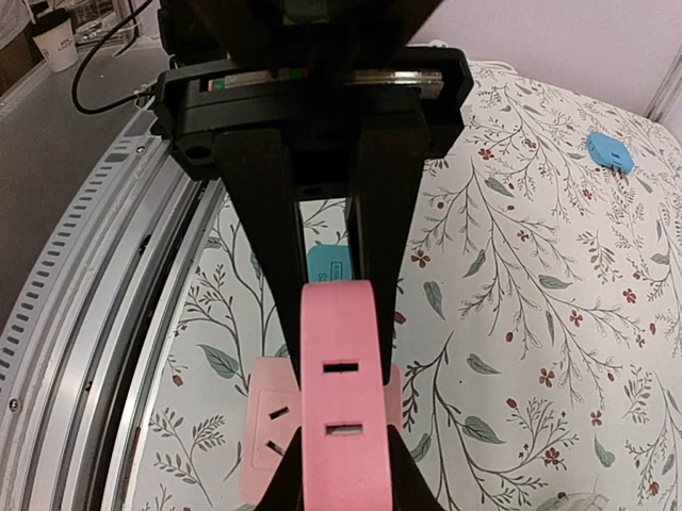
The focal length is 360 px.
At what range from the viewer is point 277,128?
0.09 meters

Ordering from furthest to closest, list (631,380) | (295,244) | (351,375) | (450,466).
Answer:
1. (631,380)
2. (450,466)
3. (295,244)
4. (351,375)

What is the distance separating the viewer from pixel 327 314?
0.259 feet

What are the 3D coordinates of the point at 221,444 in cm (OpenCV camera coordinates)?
(-7.4, 11.6, 19.2)

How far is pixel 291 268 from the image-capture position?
3.74 inches

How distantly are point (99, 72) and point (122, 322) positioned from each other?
47.9 centimetres

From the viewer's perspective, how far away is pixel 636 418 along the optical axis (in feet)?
0.65

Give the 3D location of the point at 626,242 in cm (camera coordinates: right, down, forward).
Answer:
(29.7, -1.2, 30.0)

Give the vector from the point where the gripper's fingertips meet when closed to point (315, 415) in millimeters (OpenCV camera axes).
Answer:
(-6, -22, -29)

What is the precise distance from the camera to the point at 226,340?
9.11 inches

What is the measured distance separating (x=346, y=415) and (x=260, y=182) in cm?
6.1

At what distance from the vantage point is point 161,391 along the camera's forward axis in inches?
8.16

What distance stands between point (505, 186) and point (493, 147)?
6.3 cm

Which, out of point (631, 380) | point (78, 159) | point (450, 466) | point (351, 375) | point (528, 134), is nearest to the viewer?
point (351, 375)

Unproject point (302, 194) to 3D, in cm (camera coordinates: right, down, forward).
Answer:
(-1.7, -2.5, 14.9)

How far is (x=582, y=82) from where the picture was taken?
20.24 inches

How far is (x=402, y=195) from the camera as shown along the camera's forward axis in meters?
0.10

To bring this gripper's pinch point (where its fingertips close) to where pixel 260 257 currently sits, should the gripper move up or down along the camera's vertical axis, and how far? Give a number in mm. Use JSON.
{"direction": "up", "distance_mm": 52}

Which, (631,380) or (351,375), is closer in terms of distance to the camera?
(351,375)

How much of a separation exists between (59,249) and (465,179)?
0.39 meters

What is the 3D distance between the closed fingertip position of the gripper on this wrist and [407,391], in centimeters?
13.6

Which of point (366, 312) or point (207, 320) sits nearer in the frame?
point (366, 312)

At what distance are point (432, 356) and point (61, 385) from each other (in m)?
0.27

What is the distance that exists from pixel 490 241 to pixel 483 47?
0.42m

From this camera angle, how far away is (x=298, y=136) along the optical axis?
0.10 meters

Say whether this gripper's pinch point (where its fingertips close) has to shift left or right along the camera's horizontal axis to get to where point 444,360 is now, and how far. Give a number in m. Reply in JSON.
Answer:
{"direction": "right", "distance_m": 0.067}
